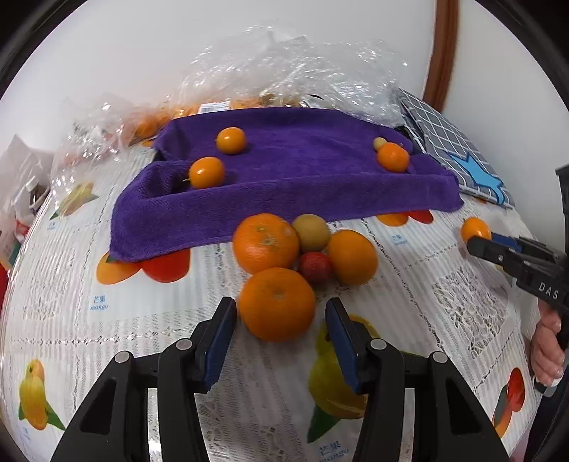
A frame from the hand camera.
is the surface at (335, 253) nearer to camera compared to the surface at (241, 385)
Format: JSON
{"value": false}
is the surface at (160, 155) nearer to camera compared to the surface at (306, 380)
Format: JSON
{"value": false}
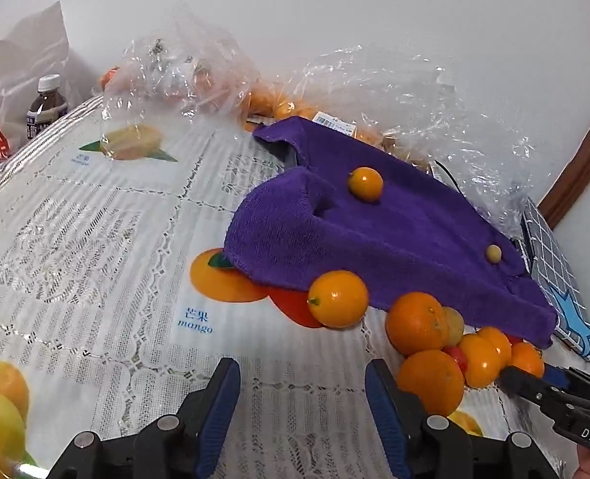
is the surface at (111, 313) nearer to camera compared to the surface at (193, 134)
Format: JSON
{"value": true}
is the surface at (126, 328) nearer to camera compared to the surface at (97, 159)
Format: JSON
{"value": true}
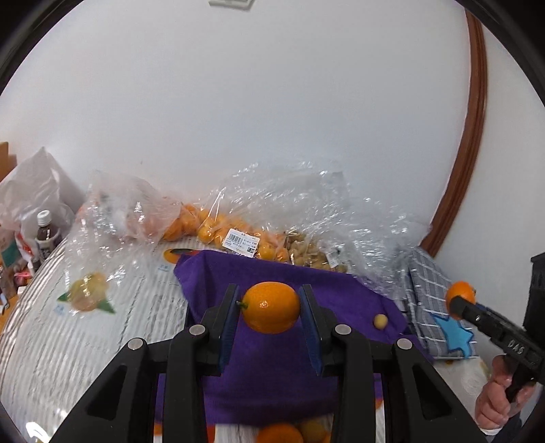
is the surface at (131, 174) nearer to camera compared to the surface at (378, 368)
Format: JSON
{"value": false}
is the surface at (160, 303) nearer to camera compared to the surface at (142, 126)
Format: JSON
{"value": true}
